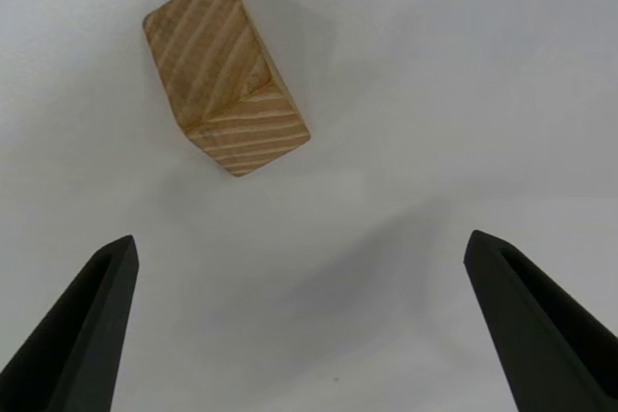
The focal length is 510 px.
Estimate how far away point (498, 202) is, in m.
0.155
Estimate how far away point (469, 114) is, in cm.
14.0
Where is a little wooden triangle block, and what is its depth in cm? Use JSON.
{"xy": [223, 79], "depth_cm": 11.5}
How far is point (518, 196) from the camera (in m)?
0.154
